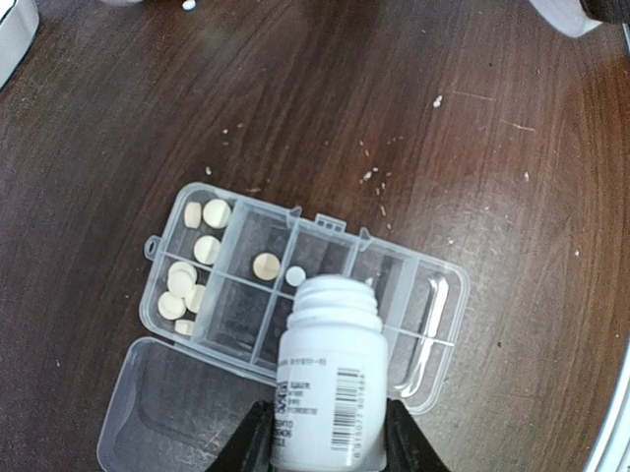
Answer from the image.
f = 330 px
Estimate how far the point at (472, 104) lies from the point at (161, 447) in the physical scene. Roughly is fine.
roughly 24 cm
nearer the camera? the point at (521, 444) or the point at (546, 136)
the point at (521, 444)
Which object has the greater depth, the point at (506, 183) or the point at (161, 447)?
the point at (506, 183)
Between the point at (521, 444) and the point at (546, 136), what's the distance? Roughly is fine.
roughly 18 cm
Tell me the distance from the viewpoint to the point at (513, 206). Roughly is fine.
roughly 16 cm
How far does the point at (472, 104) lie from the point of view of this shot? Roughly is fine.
roughly 16 cm
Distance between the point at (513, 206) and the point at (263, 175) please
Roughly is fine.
roughly 13 cm
